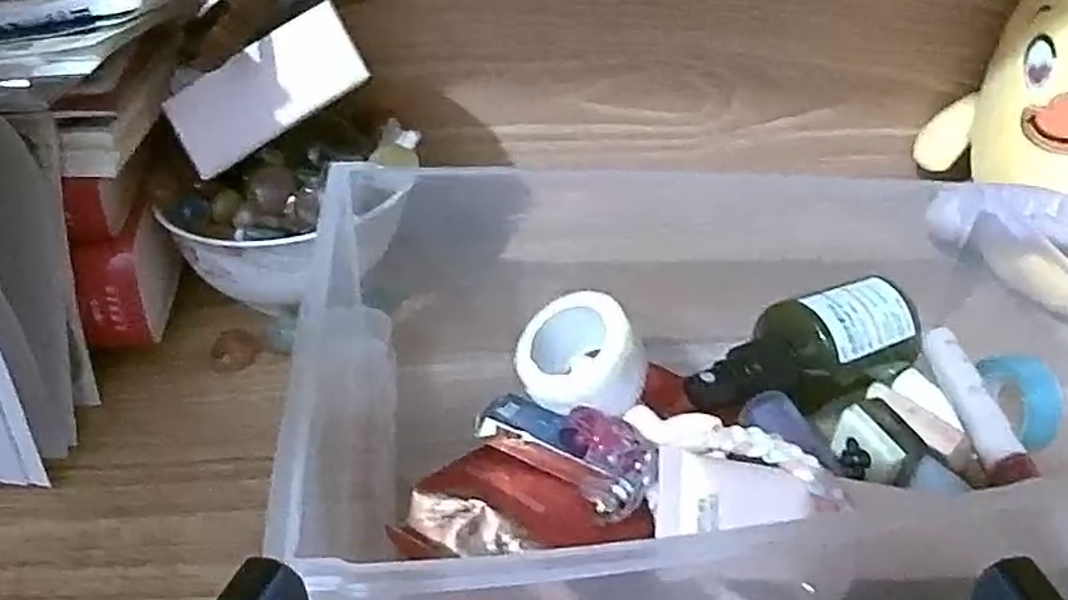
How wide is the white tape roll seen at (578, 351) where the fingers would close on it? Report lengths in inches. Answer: 1.6
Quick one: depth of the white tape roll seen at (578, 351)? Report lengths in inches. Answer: 10.1
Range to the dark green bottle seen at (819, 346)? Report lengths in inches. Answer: 10.5
